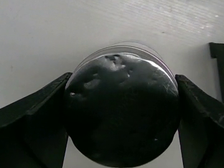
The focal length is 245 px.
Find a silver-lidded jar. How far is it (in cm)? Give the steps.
Pixel: (121, 115)
Endpoints: (63, 105), (178, 105)
Apparent span = 178 - 63 = 115 px
Real span ≈ 5.5 cm
Depth = focal length · real span / apparent span = 245 · 5.5 / 115 = 11.7 cm
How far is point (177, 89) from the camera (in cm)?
12.0
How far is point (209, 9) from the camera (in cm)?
31.2
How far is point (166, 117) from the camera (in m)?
0.116
